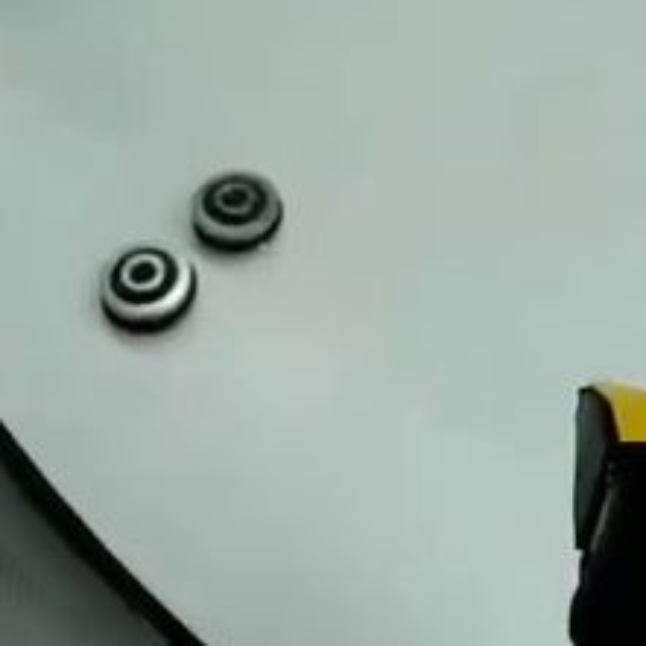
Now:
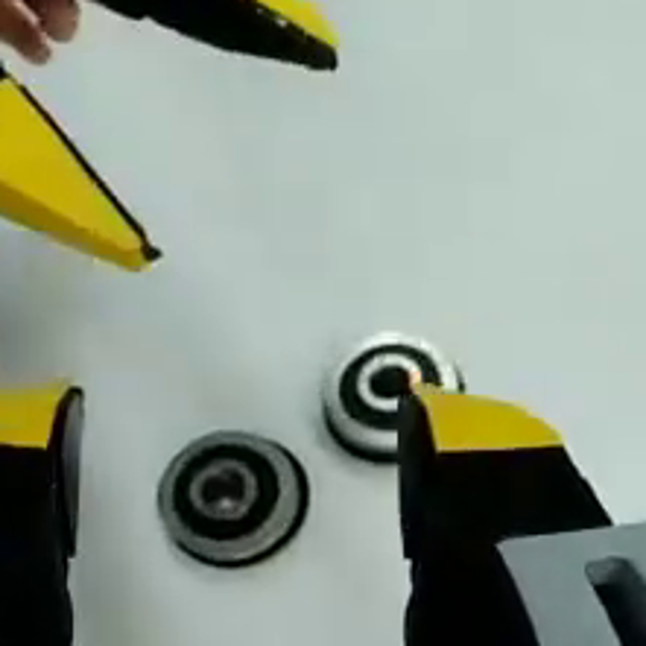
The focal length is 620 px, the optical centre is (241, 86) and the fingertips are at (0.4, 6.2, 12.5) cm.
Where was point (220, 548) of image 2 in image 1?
[140, 311]
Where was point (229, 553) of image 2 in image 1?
[147, 315]
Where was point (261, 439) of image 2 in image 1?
[158, 243]
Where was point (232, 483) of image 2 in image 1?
[147, 270]
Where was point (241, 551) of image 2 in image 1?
[156, 312]
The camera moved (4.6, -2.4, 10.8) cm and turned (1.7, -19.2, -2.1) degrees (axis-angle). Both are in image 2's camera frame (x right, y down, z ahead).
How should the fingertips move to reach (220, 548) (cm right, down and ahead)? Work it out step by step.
Match in image 1: (140, 311)
Lens distortion: too large to triangulate
Depth ≈ 13.5 cm
Right of the camera ≈ -0.6 cm
Down from the camera ≈ 12.6 cm
Offset = (right, down, depth) - fingertips = (-0.6, 12.6, 13.5) - (0.4, 6.2, 12.5) = (-1.0, 6.4, 1.0) cm
Between the fingers? no
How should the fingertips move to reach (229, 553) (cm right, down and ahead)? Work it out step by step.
Match in image 1: (147, 315)
Lens distortion: too large to triangulate
Depth ≈ 13.5 cm
Right of the camera ≈ -0.3 cm
Down from the camera ≈ 12.9 cm
Offset = (right, down, depth) - fingertips = (-0.3, 12.9, 13.5) - (0.4, 6.2, 12.5) = (-0.7, 6.7, 1.0) cm
Between the fingers? no
